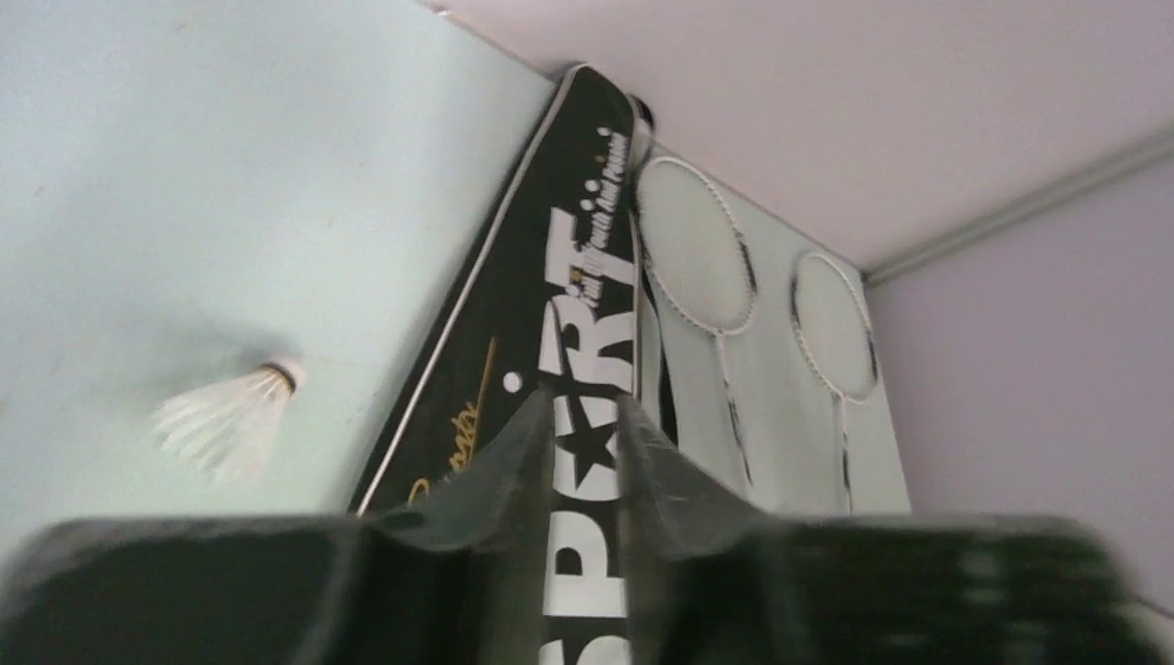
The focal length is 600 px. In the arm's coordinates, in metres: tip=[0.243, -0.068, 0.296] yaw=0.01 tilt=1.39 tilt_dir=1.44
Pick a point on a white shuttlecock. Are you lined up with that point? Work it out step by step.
White shuttlecock: pixel (218, 421)
Where the gripper would land if lowered straight down: (305, 537)
Error right in the image ~ -0.062 m
Error up in the image ~ 0.062 m
Image right, in the arm's axes = (cos(yaw), sin(yaw)) = (cos(0.01), sin(0.01)) = (1.000, 0.010)
Image up, in the arm's axes = (-sin(yaw), cos(yaw)) = (-0.010, 1.000)
Move = error right * image right + error up * image up = -0.062 * (1.000, 0.010) + 0.062 * (-0.010, 1.000) = (-0.063, 0.061) m
Target = tip + move = (0.243, -0.068) + (-0.063, 0.061) = (0.180, -0.007) m
Distance to move = sqrt((-0.063)**2 + 0.061**2) = 0.088 m
Lined up (within 0.02 m)? 0.088 >= 0.02, so no
